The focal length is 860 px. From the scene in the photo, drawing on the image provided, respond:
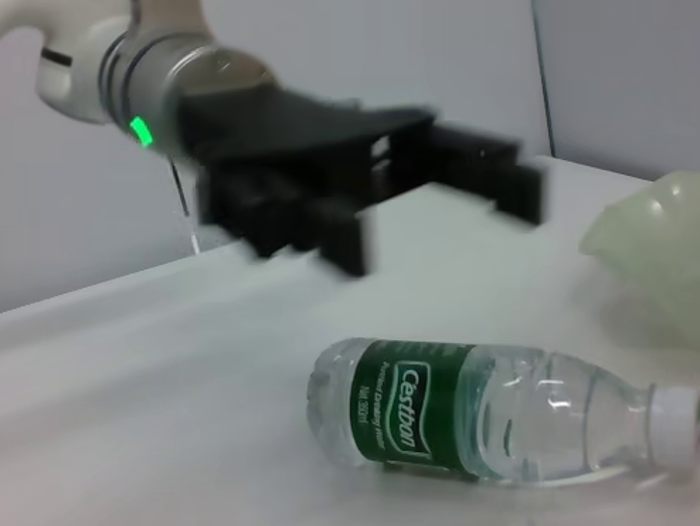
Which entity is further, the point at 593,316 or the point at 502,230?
the point at 502,230

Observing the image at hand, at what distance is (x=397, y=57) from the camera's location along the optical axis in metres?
0.869

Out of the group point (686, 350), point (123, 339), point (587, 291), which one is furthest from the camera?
point (123, 339)

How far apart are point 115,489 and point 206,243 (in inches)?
16.89

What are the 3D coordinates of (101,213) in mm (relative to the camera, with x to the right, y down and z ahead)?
(-241, -48, 829)

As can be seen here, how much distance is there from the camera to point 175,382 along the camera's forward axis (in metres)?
0.577

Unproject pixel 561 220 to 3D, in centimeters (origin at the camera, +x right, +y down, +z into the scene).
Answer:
(17.8, -3.6, 72.5)

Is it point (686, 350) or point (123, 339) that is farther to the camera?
point (123, 339)

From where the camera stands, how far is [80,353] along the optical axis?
2.179ft

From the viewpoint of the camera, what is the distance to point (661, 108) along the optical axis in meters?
0.745

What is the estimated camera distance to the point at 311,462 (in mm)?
448

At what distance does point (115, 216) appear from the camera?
834 mm

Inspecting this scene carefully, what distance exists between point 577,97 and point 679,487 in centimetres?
57.2

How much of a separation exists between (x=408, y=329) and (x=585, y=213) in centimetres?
23.5

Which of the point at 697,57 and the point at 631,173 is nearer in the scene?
the point at 697,57

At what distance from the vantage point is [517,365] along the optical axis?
1.250 feet

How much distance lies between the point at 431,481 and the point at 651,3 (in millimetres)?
485

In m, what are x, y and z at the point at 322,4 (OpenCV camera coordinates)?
(-0.027, -0.251, 0.830)

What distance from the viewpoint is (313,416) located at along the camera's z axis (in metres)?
0.427

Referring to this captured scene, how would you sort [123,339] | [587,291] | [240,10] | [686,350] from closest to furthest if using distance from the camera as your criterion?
[686,350] → [587,291] → [123,339] → [240,10]

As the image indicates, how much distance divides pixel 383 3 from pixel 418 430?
0.567 metres

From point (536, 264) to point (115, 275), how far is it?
427 millimetres

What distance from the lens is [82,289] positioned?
820 mm
